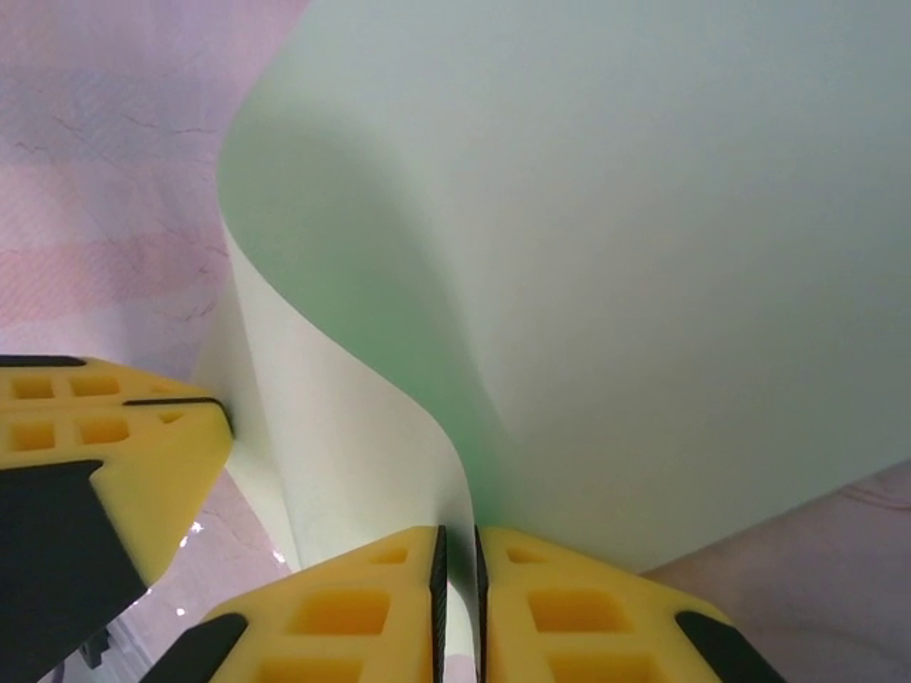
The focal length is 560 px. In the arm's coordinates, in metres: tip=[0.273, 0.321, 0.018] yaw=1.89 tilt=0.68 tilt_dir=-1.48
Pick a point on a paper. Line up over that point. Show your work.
Paper: pixel (590, 238)
Where the gripper would land: (468, 544)
Offset right in the image ≈ 0.018 m
Offset up in the image ≈ 0.053 m
Image right, in the arm's axes = (cos(yaw), sin(yaw)) = (cos(1.89), sin(1.89)) = (-0.314, 0.949)
Image up, in the arm's axes = (-sin(yaw), cos(yaw)) = (-0.949, -0.314)
Move = offset right × image right + offset up × image up = 0.018 × (-0.314, 0.949) + 0.053 × (-0.949, -0.314) = (-0.056, 0.000) m
Target = tip + move = (0.273, 0.321) + (-0.056, 0.000) = (0.217, 0.321) m
Distance to move = √((-0.056)² + 0.000²) = 0.056 m
Lined up before moving (within 0.02 m)? 0.056 ≥ 0.02, so no
